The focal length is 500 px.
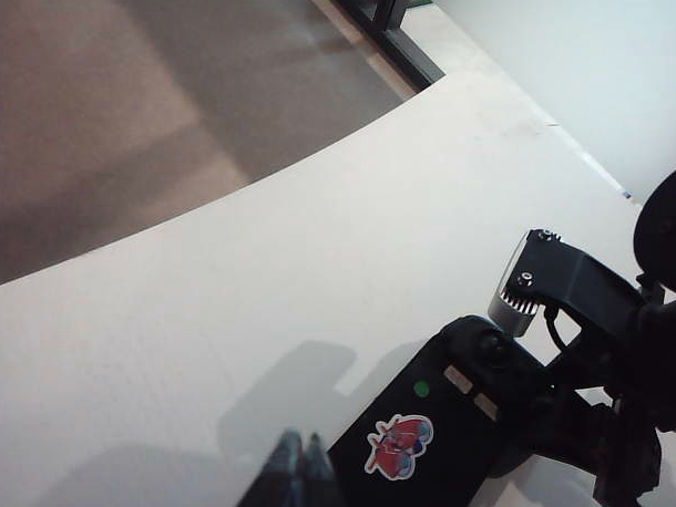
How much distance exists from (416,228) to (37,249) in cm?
83.3

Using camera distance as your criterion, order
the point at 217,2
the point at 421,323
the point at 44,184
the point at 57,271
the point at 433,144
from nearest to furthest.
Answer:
1. the point at 57,271
2. the point at 421,323
3. the point at 433,144
4. the point at 44,184
5. the point at 217,2

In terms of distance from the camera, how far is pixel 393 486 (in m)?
0.289

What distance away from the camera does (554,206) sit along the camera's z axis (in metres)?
0.486

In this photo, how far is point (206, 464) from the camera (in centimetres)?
29.7

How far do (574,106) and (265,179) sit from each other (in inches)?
37.89

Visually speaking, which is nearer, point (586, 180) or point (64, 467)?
point (64, 467)

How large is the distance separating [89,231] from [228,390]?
2.698 feet

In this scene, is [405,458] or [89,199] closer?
[405,458]

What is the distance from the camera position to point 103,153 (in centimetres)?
111.5

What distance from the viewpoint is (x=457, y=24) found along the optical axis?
1.295 meters

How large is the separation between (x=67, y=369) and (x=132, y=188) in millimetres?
859

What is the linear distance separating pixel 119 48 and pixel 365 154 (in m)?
1.085

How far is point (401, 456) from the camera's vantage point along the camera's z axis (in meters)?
0.299

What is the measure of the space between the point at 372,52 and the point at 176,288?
4.437 feet

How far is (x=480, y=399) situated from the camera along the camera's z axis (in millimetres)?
330

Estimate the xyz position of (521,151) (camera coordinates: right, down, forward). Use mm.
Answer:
(190, -106, 517)

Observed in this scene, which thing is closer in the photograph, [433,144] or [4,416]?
[4,416]

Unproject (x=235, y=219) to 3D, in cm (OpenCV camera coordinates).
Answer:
(-7.9, -2.6, 39.0)

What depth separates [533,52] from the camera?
3.778 feet

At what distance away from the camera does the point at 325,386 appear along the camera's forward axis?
34.1cm

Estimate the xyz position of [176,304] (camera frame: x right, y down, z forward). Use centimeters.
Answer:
(-10.8, 3.5, 34.0)

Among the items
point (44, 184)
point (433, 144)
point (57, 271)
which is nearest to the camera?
point (57, 271)
